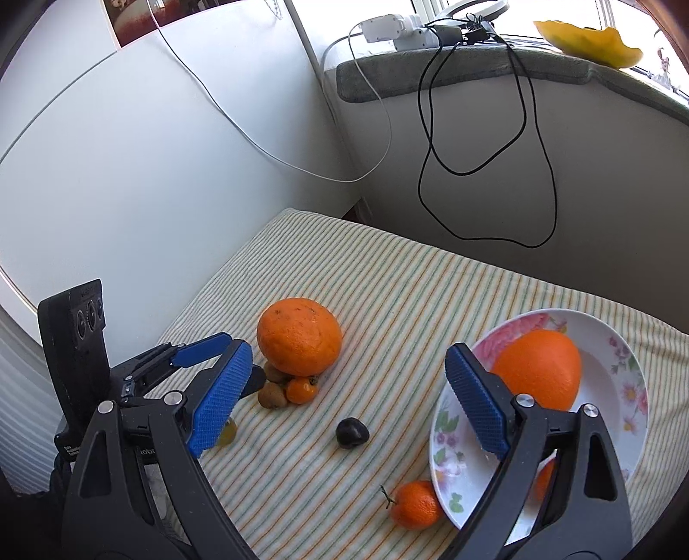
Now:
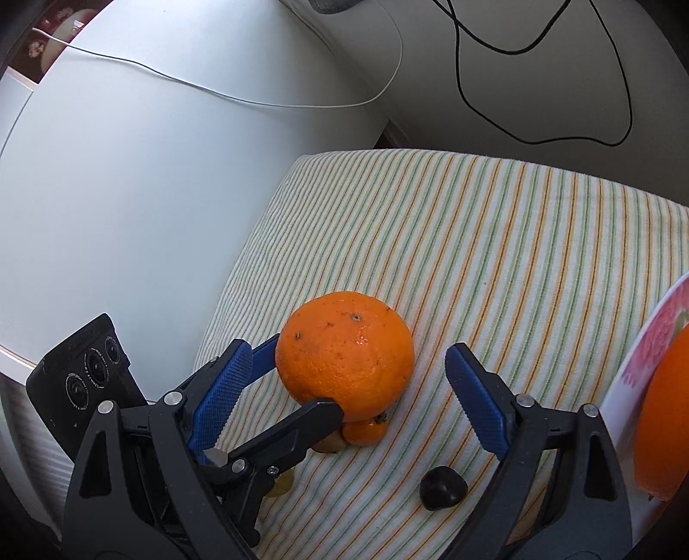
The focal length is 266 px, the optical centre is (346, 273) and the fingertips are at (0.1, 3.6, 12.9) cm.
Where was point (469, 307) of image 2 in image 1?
[381, 324]
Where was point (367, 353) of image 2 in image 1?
[318, 327]
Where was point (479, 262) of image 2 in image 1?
[392, 301]
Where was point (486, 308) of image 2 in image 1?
[391, 326]
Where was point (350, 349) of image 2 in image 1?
[310, 322]
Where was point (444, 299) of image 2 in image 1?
[367, 317]
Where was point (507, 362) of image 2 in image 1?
[399, 357]
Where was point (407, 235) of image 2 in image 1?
[353, 278]
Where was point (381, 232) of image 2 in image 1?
[337, 273]
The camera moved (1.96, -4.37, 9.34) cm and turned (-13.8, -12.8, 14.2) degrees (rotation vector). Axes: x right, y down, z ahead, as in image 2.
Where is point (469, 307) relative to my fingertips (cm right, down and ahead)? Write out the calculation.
In image 1: (381, 324)
Lens distortion: small
With the camera's turn undone = (381, 324) rotated by (13.8, 12.8, -14.2) degrees = (447, 243)
Disparity in y = 243 - 307 = -64 px
Pixels from centre = 243 - 273 = -30 px
Depth = (focal length · move down - pixels from centre · move ahead) / disparity = (266 · (-4.37) - (-30) · 9.34) / (-64) = (-1162.42 - (-280.2)) / (-64) = -882.22 / (-64) = 13.8 cm
Right of the camera ≈ 6.9 cm
Down from the camera ≈ 1.9 cm
From the fingertips = (right, down, depth) - fingertips = (6.9, 1.9, 13.8) - (0.1, 3.6, 12.9) = (6.8, -1.7, 0.9) cm
Is that point where the fingertips would close? no
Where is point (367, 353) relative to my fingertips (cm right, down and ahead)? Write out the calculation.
In image 1: (318, 327)
Lens distortion: small
With the camera's turn undone = (318, 327) rotated by (13.8, 12.8, -14.2) degrees = (383, 260)
Disparity in y = 260 - 353 = -93 px
Pixels from centre = 260 - 273 = -13 px
Depth = (focal length · move down - pixels from centre · move ahead) / disparity = (266 · (-4.37) - (-13) · 9.34) / (-93) = (-1162.42 - (-121.42)) / (-93) = -1041 / (-93) = 11.2 cm
Right of the camera = (x - centre x) · depth / focal length = (367 - 346) · 11.2 / 266 = 0.9 cm
Down from the camera = (y - centre y) · depth / focal length = (353 - 273) · 11.2 / 266 = 3.4 cm
From the fingertips = (right, down, depth) - fingertips = (0.9, 3.4, 11.2) - (0.1, 3.6, 12.9) = (0.8, -0.2, -1.7) cm
Is that point where the fingertips would close? yes
